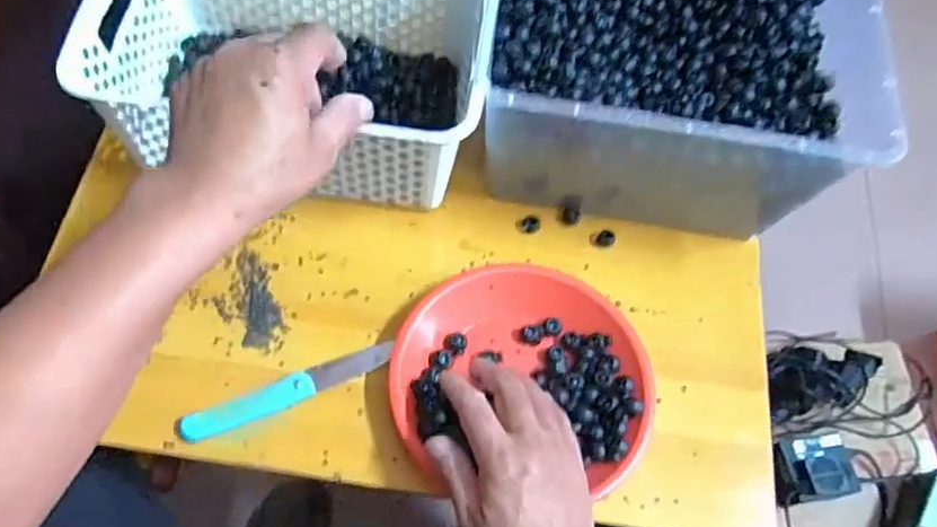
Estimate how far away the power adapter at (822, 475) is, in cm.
73.1
